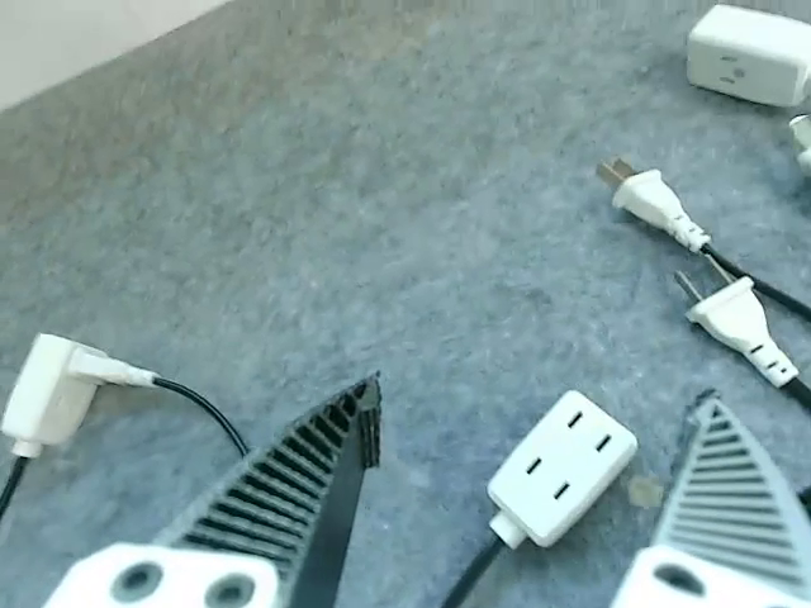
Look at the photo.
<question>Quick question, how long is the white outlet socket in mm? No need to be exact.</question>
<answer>57</answer>
